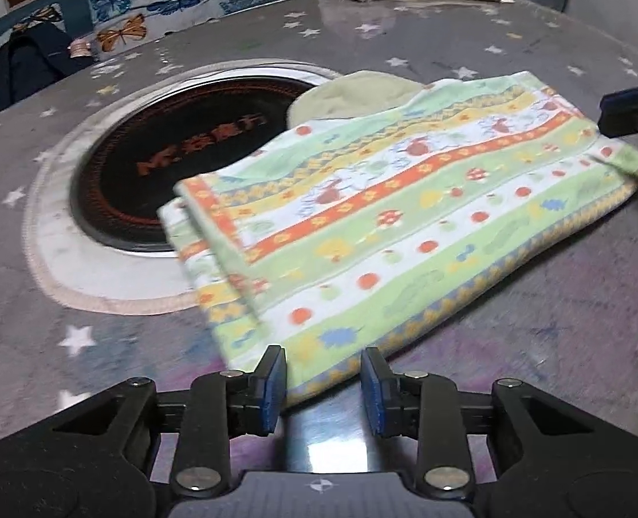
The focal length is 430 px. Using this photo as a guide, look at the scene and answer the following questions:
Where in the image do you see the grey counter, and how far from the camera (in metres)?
(493,337), 0.191 metres

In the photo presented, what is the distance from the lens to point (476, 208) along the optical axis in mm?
219

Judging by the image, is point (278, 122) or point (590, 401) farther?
point (278, 122)

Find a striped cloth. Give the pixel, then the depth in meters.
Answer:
(378,217), 0.222 meters

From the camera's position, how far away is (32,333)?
0.701 ft

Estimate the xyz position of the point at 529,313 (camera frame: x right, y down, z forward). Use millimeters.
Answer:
(107, 28, 197)

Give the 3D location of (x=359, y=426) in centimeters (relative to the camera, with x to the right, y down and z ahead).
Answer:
(1.7, 7.1, 17.0)

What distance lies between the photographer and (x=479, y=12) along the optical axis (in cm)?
51.3

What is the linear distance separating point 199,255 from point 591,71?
1.505 feet

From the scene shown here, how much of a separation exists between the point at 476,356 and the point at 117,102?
427mm

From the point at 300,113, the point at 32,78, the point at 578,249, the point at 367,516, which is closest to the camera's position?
the point at 367,516

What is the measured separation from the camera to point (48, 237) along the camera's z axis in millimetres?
274

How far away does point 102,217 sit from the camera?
0.282m

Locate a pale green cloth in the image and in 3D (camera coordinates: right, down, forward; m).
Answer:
[350, 97], at (0.024, -0.127, 0.319)

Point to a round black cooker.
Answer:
(184, 171)

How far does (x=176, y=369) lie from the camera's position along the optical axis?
19.5 centimetres

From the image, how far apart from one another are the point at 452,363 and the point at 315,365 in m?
0.064

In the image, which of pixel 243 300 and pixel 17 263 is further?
pixel 17 263

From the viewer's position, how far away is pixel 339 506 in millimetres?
54

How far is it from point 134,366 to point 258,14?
550mm

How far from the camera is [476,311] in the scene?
7.94 inches
